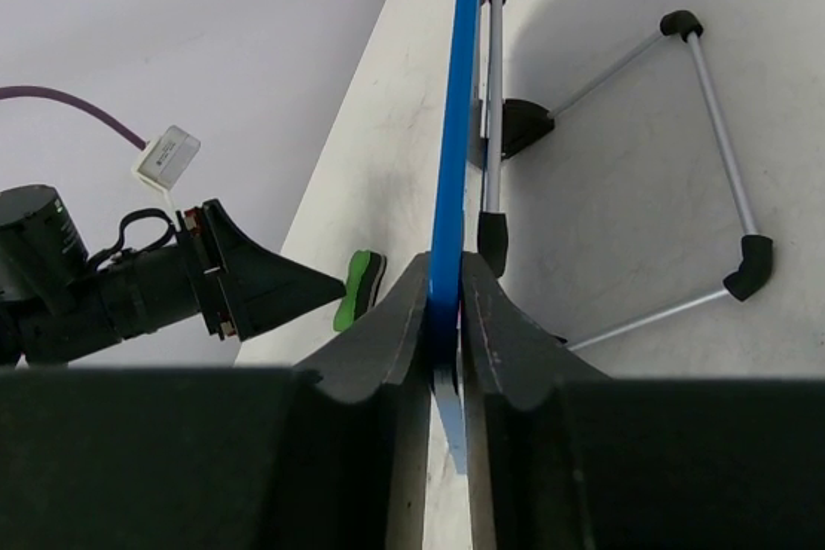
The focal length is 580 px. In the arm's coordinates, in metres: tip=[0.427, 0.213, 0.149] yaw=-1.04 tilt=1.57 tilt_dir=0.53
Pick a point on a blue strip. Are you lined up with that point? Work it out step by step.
Blue strip: pixel (451, 193)
Going straight down, the gripper lands at: (744, 384)
Offset right in the image ≈ 0.027 m, ignoring height (the point only appears left of the landing spot because of the viewpoint)
Offset up in the image ≈ -0.002 m
Image right, in the arm's axes = (cos(yaw), sin(yaw)) = (cos(-1.04), sin(-1.04)) = (0.506, -0.862)
Image up, in the arm's axes = (-sin(yaw), cos(yaw)) = (0.862, 0.506)
Move = offset right × image right + offset up × image up = 0.027 × (0.506, -0.862) + (-0.002) × (0.862, 0.506) = (0.012, -0.024) m
Goal = tip + move = (0.427, 0.213) + (0.012, -0.024) = (0.439, 0.189) m
Length of the move = √(0.012² + (-0.024)²) = 0.027 m
Lined up (within 0.02 m)? 0.027 ≥ 0.02, so no
